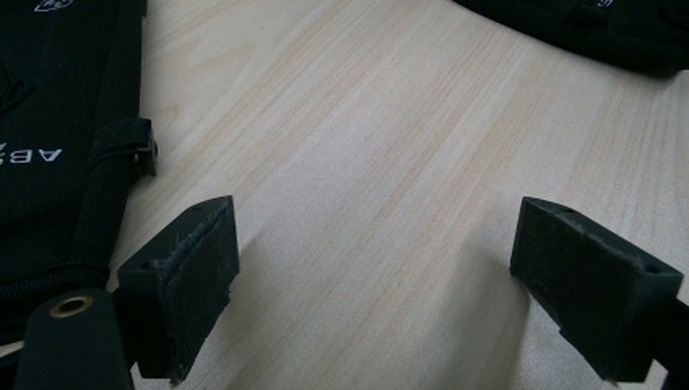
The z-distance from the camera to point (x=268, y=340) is 9.6 cm.
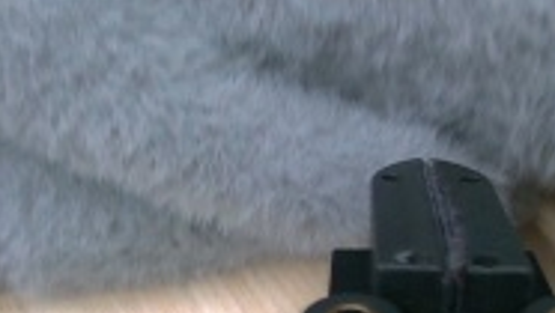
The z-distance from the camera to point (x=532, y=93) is 10.8 cm.
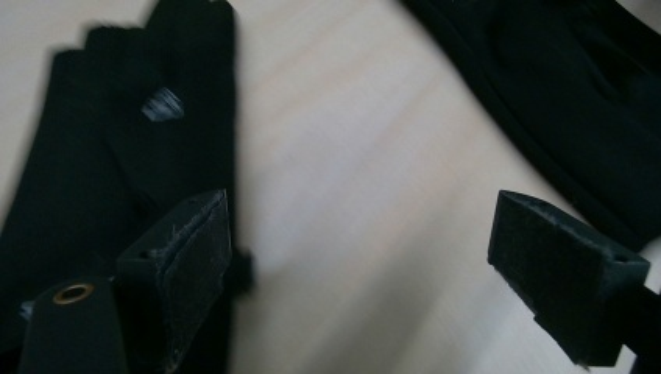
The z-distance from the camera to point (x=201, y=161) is 13.1 cm.
